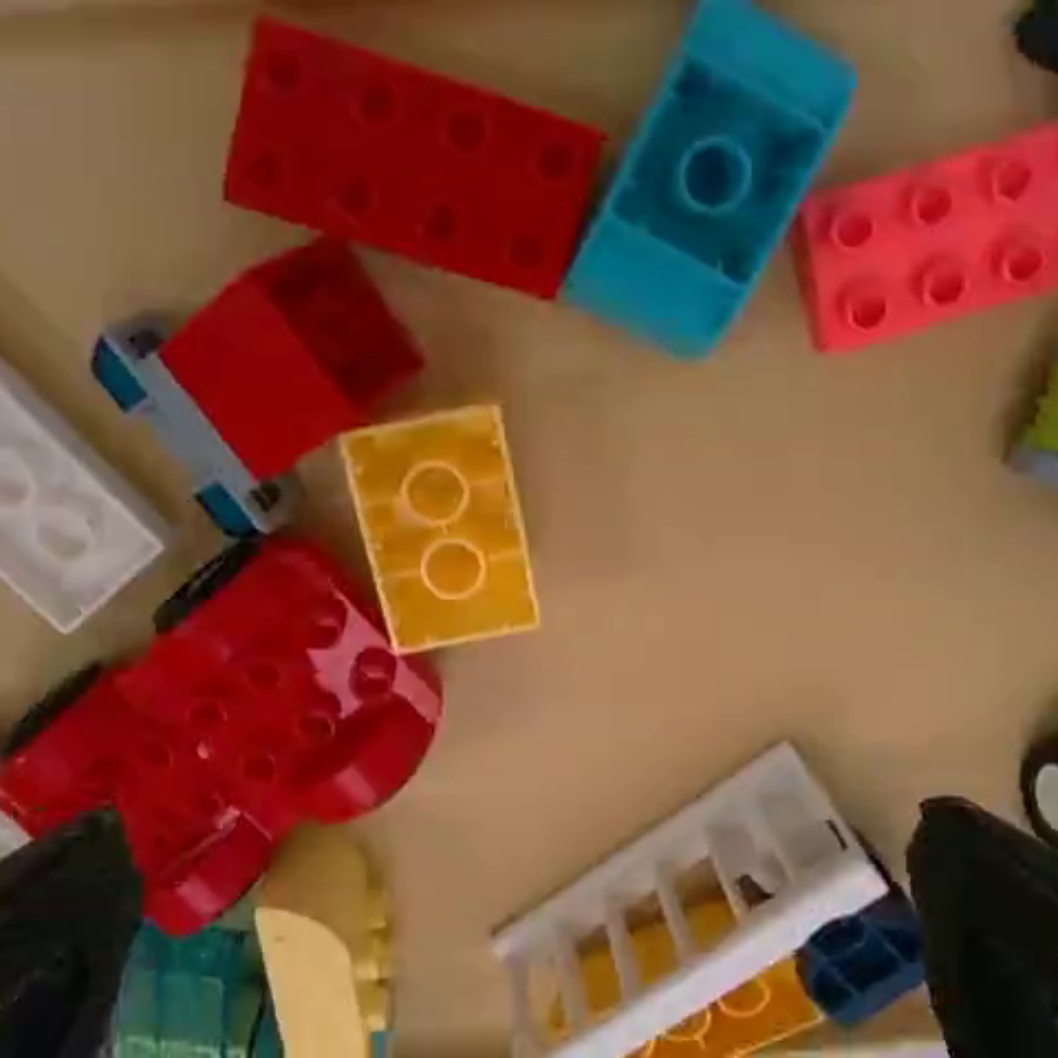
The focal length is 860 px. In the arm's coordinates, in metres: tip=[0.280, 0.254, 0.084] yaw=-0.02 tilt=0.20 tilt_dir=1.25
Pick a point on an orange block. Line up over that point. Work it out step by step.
Orange block: at (737, 1012)
Going straight down, the gripper lands at: (501, 586)
Gap right in the image ≈ 0.058 m
Gap up in the image ≈ -0.116 m
Image right, in the arm's axes = (cos(yaw), sin(yaw)) = (cos(-0.02), sin(-0.02)) = (1.000, -0.020)
Image up, in the arm's axes = (-sin(yaw), cos(yaw)) = (0.020, 1.000)
Move = gap right · image right + gap up · image up = 0.058 · (1.000, -0.020) + (-0.116) · (0.020, 1.000) = (0.056, -0.117) m
Target = tip + move = (0.280, 0.254) + (0.056, -0.117) = (0.336, 0.137) m
Distance to move = √(0.056² + (-0.117)²) = 0.130 m
Lined up before the move (within 0.02 m)? 0.130 ≥ 0.02, so no
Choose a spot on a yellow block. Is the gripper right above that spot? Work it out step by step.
Yellow block: at (441, 532)
Going straight down, the gripper lands at: (501, 586)
Gap right in the image ≈ -0.012 m
Gap up in the image ≈ 0.013 m
Image right, in the arm's axes = (cos(yaw), sin(yaw)) = (cos(-0.02), sin(-0.02)) = (1.000, -0.020)
Image up, in the arm's axes = (-sin(yaw), cos(yaw)) = (0.020, 1.000)
Move = gap right · image right + gap up · image up = -0.012 · (1.000, -0.020) + 0.013 · (0.020, 1.000) = (-0.012, 0.013) m
Target = tip + move = (0.280, 0.254) + (-0.012, 0.013) = (0.268, 0.267) m
Distance to move = √((-0.012)² + 0.013²) = 0.018 m
Lined up (within 0.02 m)? 0.018 < 0.02, so yes
